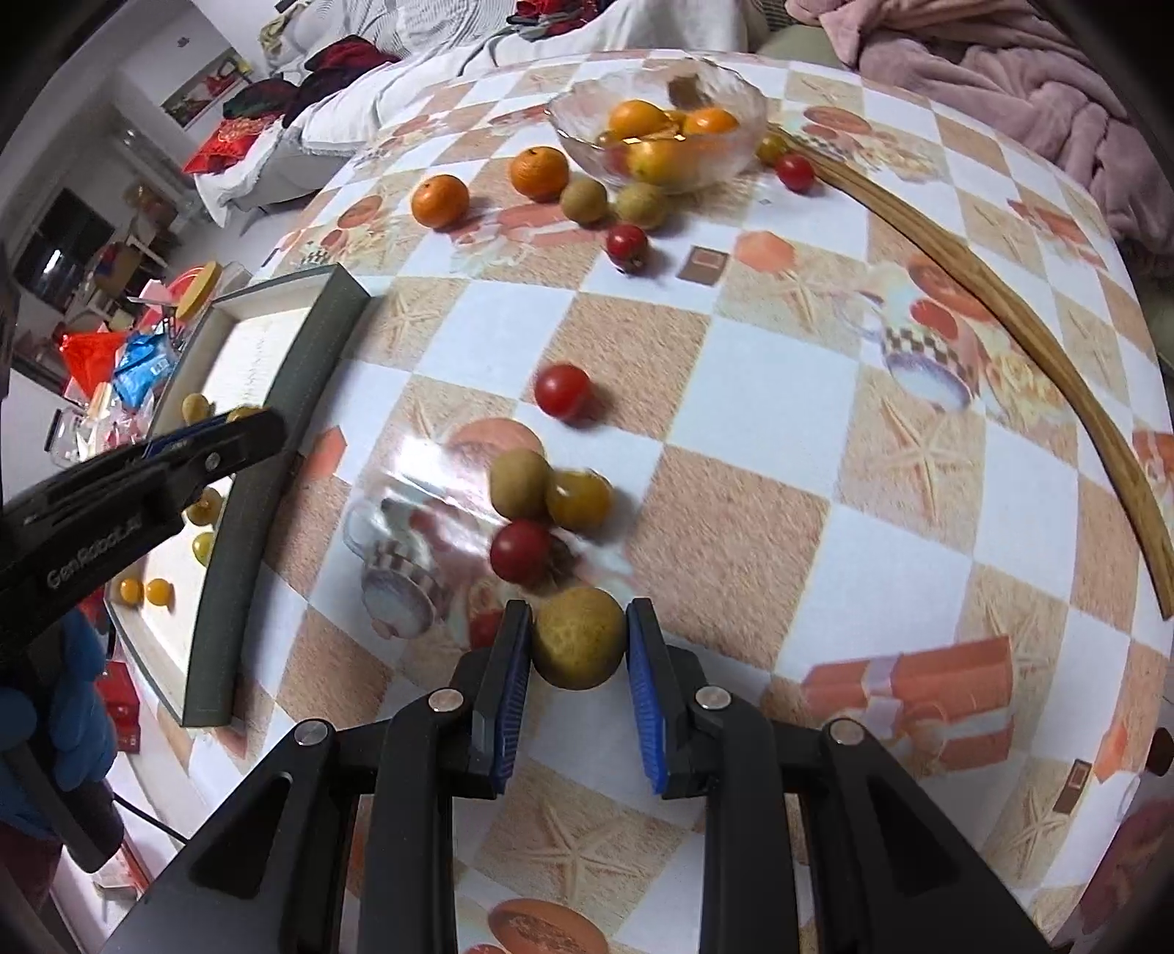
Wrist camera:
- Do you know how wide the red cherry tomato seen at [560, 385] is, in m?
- 0.022 m
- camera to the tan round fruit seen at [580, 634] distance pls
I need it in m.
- 0.107 m
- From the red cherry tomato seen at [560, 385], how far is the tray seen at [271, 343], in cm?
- 25.4 cm
